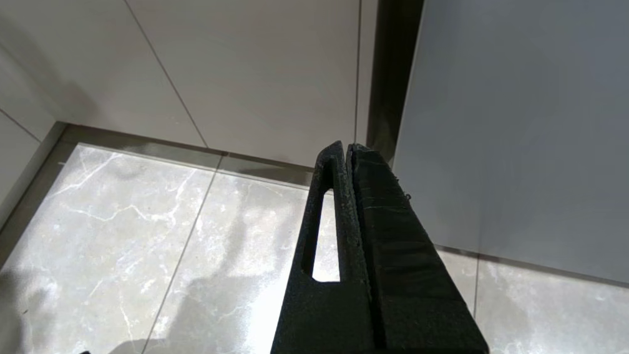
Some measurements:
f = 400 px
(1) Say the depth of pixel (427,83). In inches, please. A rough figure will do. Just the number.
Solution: 16
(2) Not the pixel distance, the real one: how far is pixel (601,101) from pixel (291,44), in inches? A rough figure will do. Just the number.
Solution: 14
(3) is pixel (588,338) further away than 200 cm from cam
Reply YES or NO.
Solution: NO
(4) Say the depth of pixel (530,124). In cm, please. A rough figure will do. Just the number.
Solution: 43
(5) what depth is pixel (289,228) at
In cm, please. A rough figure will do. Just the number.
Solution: 88
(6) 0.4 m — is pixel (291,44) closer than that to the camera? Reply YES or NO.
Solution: NO
